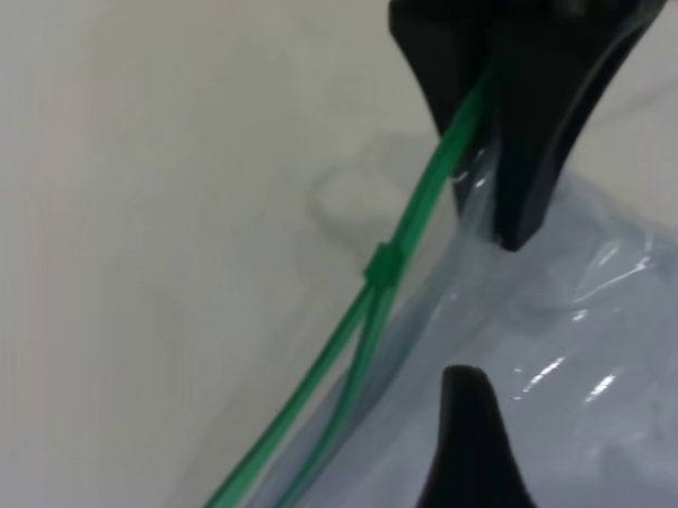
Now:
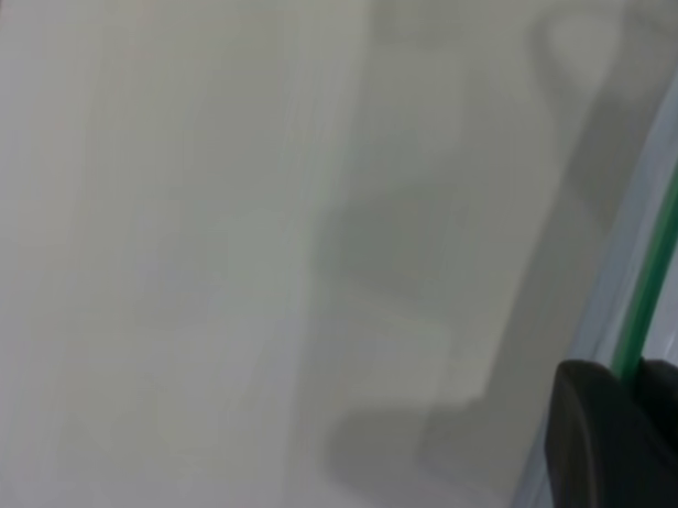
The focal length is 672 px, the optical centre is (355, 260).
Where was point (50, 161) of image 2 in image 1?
out of view
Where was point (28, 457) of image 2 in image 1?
out of view
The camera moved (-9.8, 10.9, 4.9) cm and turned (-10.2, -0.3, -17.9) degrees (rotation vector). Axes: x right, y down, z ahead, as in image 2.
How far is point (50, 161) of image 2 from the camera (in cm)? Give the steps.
Same point in image 1: out of view, so can't triangulate
Depth by eye: about 27.6 cm
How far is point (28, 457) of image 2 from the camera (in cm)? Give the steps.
Same point in image 1: out of view, so can't triangulate
Depth by eye: about 24.6 cm
